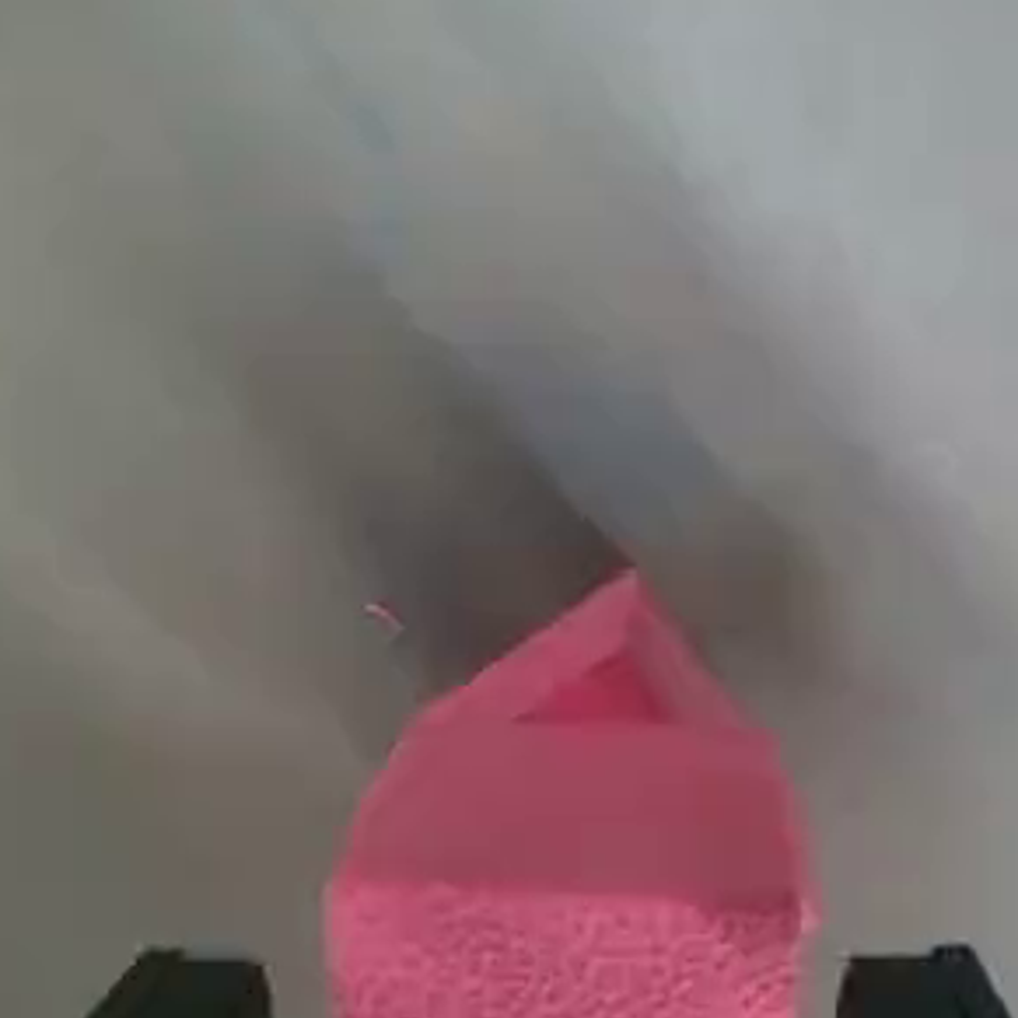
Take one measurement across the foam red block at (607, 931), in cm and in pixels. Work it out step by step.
Actual span ≈ 5.9 cm
Endpoints: (329, 921), (798, 938)
Span in the image = √((798 − 329)² + (938 − 921)²) = 469 px
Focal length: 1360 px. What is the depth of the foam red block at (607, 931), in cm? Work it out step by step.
Distance from the camera = focal length × actual span ÷ span in the image = 1360 × 5.9 ÷ 469 = 17.1 cm
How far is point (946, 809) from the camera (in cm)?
29.4
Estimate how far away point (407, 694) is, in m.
0.29
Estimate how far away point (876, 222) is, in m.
0.27
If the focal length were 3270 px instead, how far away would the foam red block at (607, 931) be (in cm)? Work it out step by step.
Distance from the camera = focal length × actual span ÷ span in the image = 3270 × 5.9 ÷ 469 = 41.1 cm
